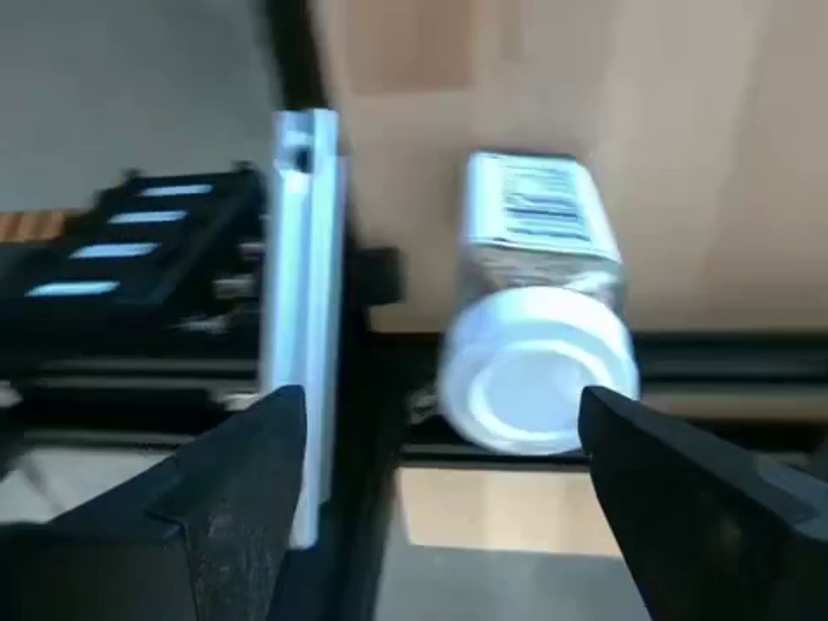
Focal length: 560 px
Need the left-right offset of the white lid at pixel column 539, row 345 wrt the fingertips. right by 24 mm
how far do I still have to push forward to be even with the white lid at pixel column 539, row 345 about 25 mm
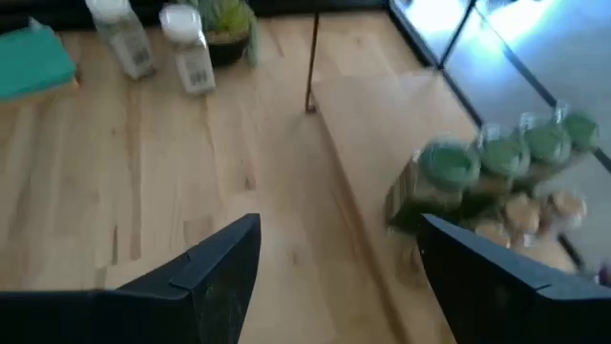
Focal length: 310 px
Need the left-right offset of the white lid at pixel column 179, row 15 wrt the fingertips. left by 166 mm
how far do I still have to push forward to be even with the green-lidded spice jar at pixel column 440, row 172 about 121 mm
